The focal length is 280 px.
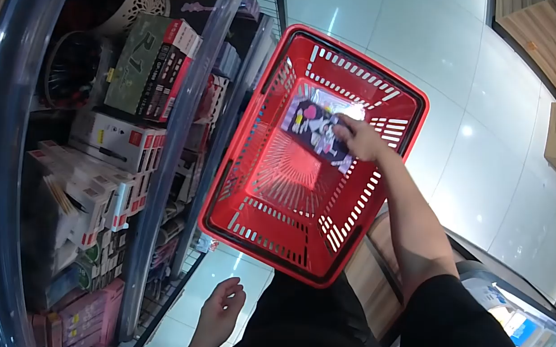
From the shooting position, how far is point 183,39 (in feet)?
1.119

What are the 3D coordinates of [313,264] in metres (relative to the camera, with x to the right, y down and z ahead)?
(0.084, 0.206, 0.607)

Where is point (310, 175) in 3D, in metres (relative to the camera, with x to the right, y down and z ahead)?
(0.089, 0.006, 0.766)

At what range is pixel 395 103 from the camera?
0.628 m

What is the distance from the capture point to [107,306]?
433 millimetres

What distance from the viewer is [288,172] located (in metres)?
0.778

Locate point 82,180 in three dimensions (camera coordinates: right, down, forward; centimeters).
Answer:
(-24.8, 0.1, 29.0)

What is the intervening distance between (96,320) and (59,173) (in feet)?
1.152

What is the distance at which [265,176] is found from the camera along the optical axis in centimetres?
78.3

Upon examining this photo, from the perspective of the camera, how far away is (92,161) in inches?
13.45

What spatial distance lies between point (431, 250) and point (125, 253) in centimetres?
52.5

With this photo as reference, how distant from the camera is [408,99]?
1.982 feet

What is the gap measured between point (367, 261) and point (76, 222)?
38.08 inches

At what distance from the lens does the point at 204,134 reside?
2.321 feet

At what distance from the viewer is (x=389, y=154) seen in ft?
1.562
